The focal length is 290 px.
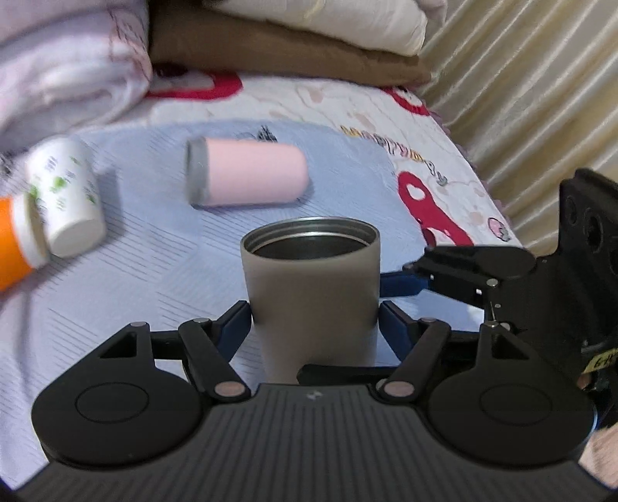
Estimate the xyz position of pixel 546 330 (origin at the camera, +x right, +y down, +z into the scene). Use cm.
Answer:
(11.2, 4.3, 9.9)

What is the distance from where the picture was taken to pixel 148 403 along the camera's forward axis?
0.164ft

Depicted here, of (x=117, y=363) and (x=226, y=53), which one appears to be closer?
(x=117, y=363)

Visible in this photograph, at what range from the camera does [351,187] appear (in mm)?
365

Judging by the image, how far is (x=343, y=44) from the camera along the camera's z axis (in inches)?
18.61

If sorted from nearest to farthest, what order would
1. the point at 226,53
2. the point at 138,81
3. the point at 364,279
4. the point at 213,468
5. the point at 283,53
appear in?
the point at 213,468
the point at 364,279
the point at 138,81
the point at 226,53
the point at 283,53

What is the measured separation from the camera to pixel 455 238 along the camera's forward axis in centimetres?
45.6

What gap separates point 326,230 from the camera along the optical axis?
0.147 meters

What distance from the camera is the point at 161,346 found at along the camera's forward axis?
85mm

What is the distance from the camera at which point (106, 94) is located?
232mm

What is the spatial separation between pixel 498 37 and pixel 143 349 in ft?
3.912

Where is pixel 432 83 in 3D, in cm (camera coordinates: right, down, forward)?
(49.6, -65.4, 99.5)

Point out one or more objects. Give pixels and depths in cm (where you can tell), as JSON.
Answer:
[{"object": "white patterned paper cup", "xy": [65, 193]}, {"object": "blue-grey mat", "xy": [154, 270], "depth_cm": 20.8}, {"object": "curtain", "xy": [522, 77], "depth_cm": 65.7}, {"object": "taupe metal cup", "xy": [311, 286], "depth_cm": 11.4}, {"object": "pink cup", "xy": [247, 178], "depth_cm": 23.7}]

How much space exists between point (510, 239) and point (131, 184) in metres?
0.700

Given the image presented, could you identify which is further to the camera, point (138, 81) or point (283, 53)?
point (283, 53)

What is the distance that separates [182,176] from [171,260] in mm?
93

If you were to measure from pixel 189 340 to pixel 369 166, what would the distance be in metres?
0.396

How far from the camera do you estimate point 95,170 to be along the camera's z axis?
220 millimetres
